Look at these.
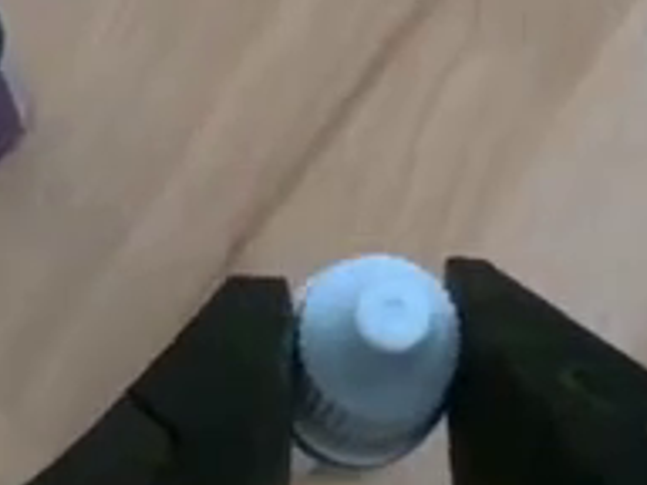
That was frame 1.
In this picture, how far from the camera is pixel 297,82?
15.8 cm
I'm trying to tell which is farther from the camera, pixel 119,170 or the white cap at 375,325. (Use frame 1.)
Pixel 119,170
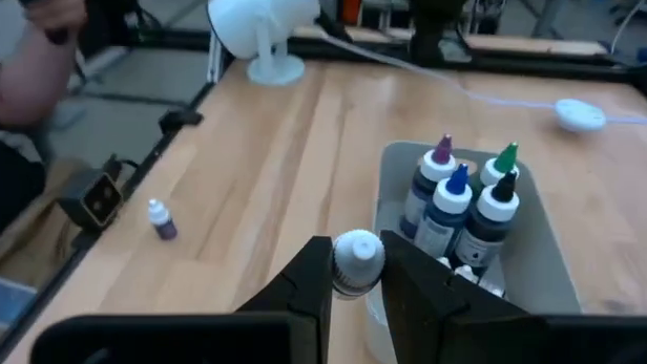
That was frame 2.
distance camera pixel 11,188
61.2 cm
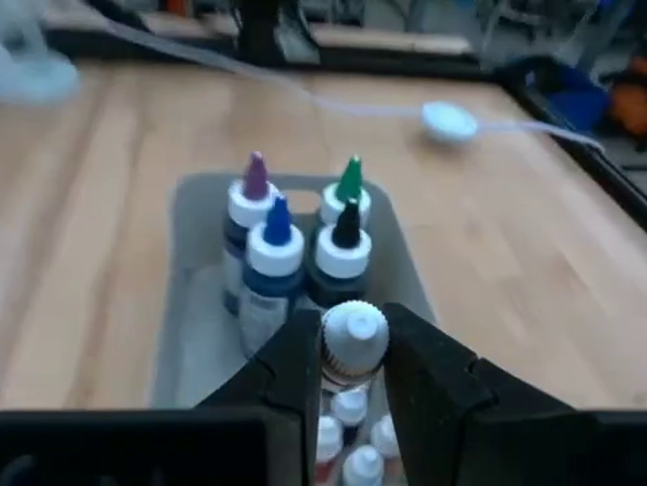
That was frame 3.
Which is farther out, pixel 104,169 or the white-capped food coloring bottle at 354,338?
Pixel 104,169
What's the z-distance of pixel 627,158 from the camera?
232.1 cm
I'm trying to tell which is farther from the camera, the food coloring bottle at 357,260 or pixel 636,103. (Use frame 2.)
Pixel 636,103
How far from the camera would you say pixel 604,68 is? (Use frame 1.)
16.4 cm
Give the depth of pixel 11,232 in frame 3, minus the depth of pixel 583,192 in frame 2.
-8.4 cm
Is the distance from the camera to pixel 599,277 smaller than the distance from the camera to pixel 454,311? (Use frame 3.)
No
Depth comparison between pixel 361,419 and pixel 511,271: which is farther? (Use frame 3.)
Pixel 511,271
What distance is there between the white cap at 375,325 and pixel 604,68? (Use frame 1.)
9.0 cm
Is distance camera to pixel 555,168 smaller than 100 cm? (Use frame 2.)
Yes
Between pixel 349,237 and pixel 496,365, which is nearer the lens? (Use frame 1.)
Pixel 496,365
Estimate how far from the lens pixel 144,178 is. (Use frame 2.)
41.4 cm
